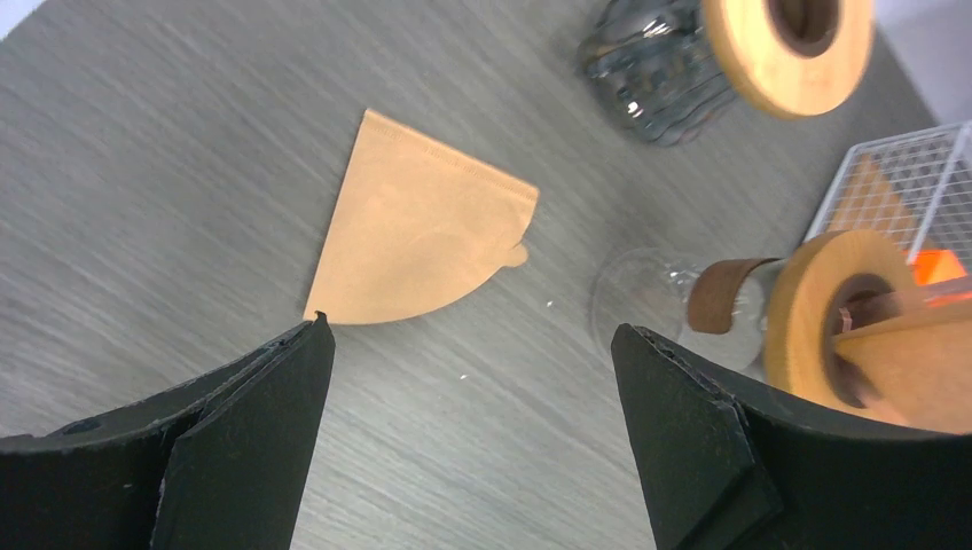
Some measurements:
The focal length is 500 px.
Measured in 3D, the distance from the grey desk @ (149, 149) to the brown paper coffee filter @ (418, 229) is 5.3 inches.
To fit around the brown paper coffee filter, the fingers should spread 4.0 inches.
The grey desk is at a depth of 9.2 inches.
